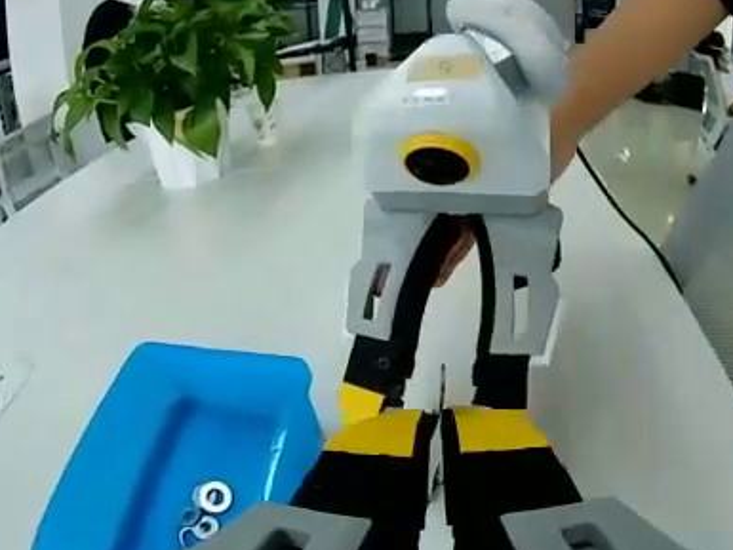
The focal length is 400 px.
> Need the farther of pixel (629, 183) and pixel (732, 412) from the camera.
pixel (629, 183)
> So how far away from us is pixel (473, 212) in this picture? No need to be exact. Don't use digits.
sixteen centimetres
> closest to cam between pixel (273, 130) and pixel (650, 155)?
pixel (273, 130)
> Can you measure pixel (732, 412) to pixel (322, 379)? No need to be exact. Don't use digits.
twenty-seven centimetres
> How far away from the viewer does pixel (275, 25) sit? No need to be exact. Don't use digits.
forty-nine centimetres
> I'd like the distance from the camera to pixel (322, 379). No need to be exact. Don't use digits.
twenty-six centimetres
